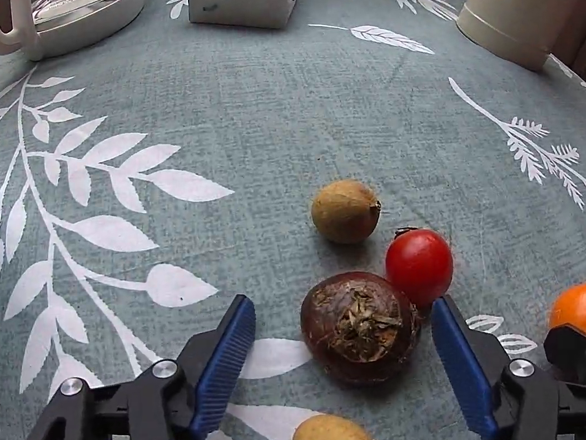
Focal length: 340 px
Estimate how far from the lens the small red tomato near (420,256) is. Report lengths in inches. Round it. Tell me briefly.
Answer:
Roughly 5 inches.
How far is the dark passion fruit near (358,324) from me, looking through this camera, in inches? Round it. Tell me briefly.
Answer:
Roughly 4 inches from the viewpoint.
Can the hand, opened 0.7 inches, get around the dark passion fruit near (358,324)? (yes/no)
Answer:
No.
